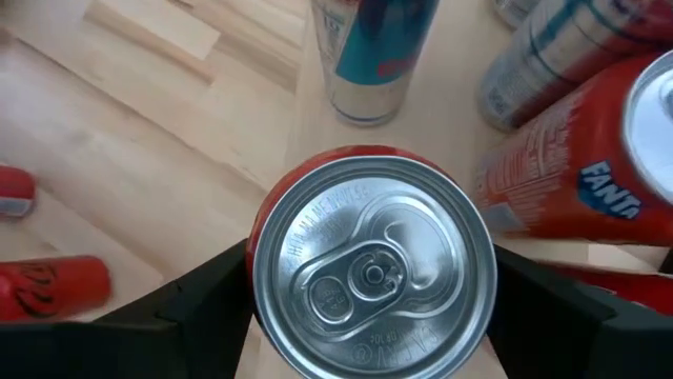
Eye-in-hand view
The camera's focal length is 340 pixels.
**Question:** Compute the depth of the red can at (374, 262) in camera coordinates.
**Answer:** The camera is 76 millimeters from the red can at (374, 262).

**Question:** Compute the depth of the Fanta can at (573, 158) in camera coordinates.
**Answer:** The camera is 110 millimeters from the Fanta can at (573, 158).

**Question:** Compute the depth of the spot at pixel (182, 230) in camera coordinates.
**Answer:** The camera is 382 millimeters from the spot at pixel (182, 230).

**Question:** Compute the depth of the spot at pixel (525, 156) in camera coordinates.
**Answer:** The camera is 142 millimeters from the spot at pixel (525, 156).

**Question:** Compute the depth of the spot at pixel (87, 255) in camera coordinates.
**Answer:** The camera is 387 millimeters from the spot at pixel (87, 255).

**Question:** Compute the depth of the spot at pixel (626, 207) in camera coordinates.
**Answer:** The camera is 100 millimeters from the spot at pixel (626, 207).

